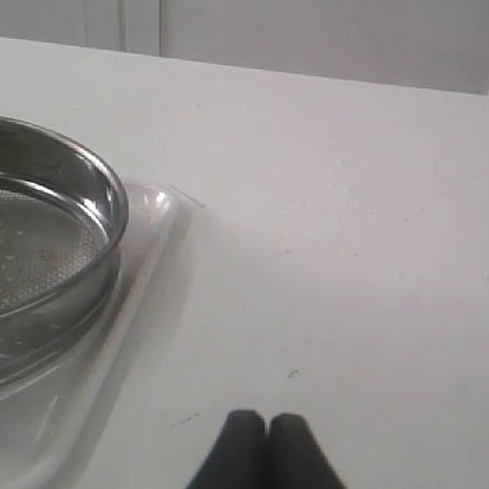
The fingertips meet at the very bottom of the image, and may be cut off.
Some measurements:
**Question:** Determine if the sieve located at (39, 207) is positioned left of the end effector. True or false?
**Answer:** true

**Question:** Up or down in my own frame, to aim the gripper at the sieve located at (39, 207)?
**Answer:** down

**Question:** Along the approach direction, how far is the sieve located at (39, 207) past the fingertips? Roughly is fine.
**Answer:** approximately 32 cm

